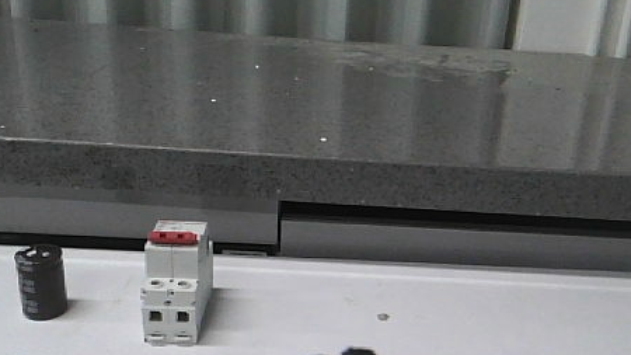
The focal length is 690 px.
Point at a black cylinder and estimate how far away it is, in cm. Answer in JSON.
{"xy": [38, 263], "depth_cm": 46.7}
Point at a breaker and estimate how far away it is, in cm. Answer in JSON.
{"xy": [175, 291], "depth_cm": 45.1}
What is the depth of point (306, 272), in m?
0.573
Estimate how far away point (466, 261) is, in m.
0.607
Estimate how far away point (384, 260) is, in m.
0.606
